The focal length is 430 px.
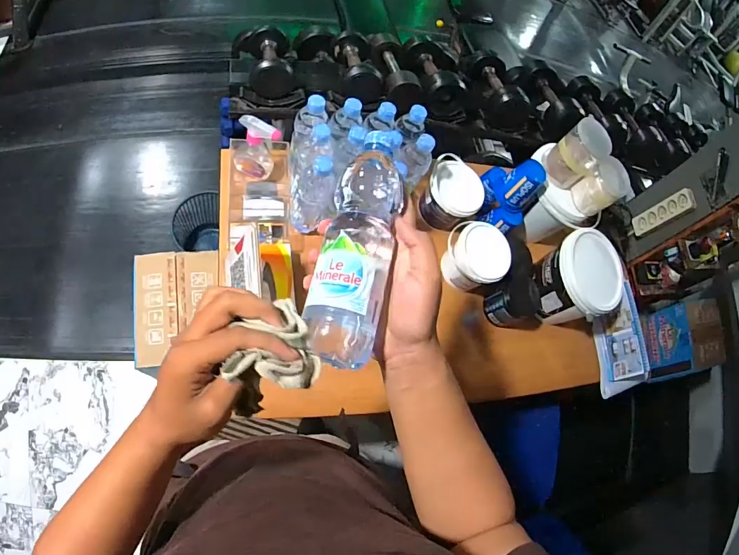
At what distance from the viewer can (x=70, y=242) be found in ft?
4.635

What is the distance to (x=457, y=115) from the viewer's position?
3.548 ft

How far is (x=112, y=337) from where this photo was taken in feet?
4.483

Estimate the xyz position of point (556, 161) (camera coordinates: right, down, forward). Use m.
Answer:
(0.426, -0.248, 0.874)

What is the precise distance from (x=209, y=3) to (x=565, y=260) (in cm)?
250.4

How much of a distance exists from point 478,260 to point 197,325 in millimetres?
675

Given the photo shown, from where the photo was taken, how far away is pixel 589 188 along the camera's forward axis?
2.862 ft

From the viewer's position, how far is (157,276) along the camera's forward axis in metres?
1.175

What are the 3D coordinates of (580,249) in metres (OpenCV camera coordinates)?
(0.476, -0.061, 0.878)

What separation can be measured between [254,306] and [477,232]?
0.669 metres

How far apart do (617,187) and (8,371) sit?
2.046 m

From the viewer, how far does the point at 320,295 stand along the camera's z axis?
1.182 ft

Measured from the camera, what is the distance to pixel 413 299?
0.366 meters

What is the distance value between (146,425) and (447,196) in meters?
0.750

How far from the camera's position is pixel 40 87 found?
1625 millimetres

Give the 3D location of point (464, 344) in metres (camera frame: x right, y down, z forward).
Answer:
(0.215, 0.144, 0.938)

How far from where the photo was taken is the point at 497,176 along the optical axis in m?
0.958
